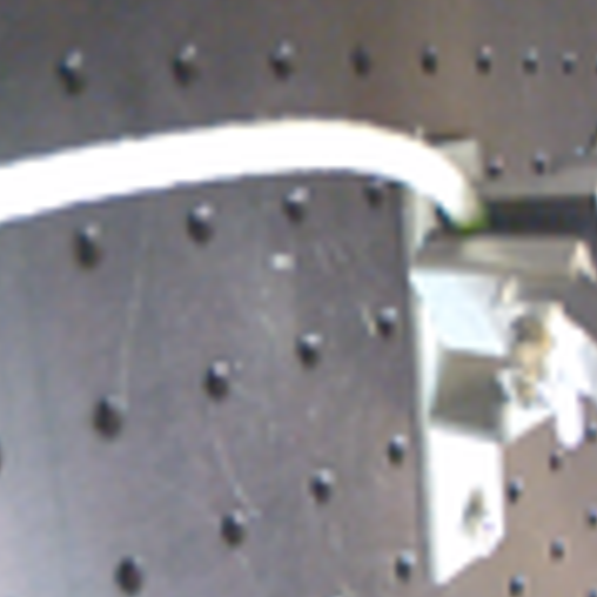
Check whether the distance from the camera to pixel (x=365, y=238) is below 30cm. Yep.
Check whether the distance from the camera to pixel (x=526, y=560) is below 10cm. Nope.
Check whether the distance from the camera to pixel (x=184, y=97) is below 20cm. Yep.
Check whether the distance from the camera to pixel (x=479, y=83) is below 40cm. Yep.
